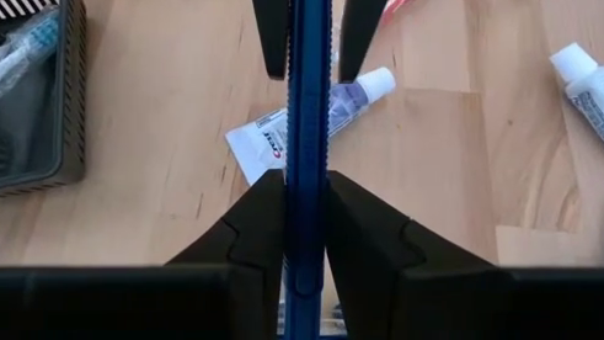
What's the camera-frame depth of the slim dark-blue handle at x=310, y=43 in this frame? roughly 92 mm
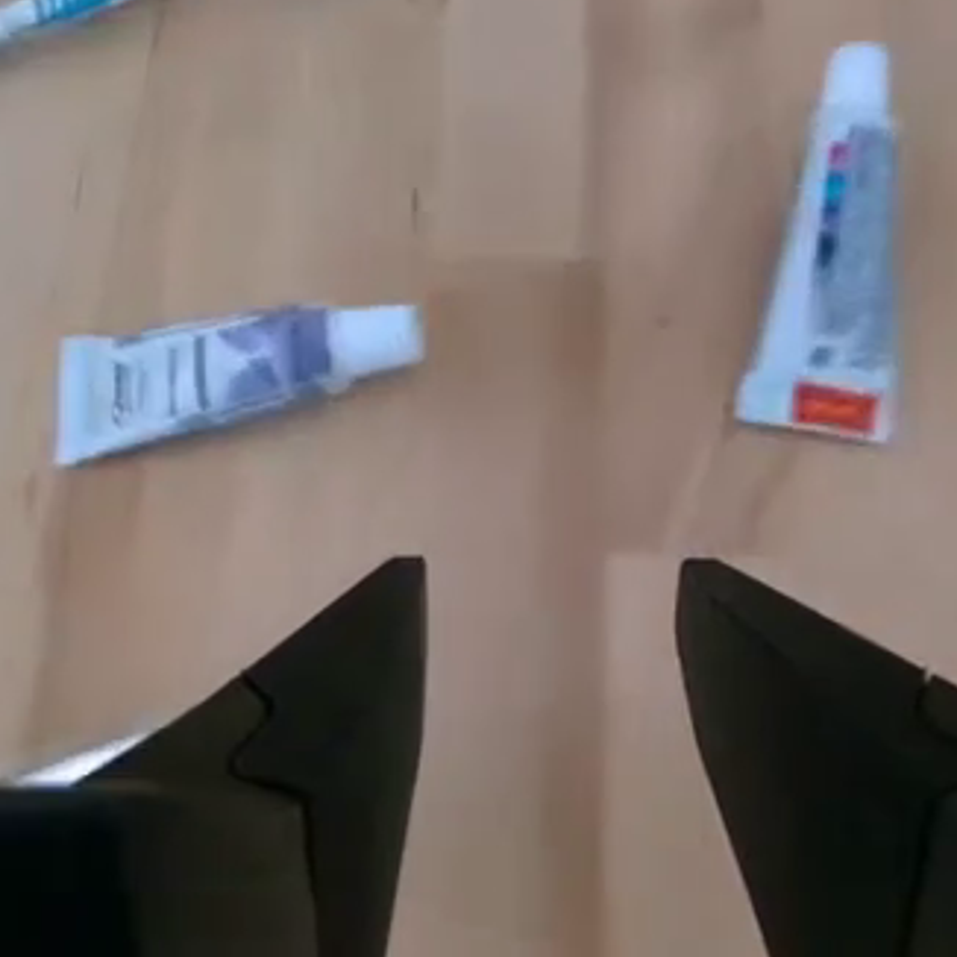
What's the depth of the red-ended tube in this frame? roughly 227 mm
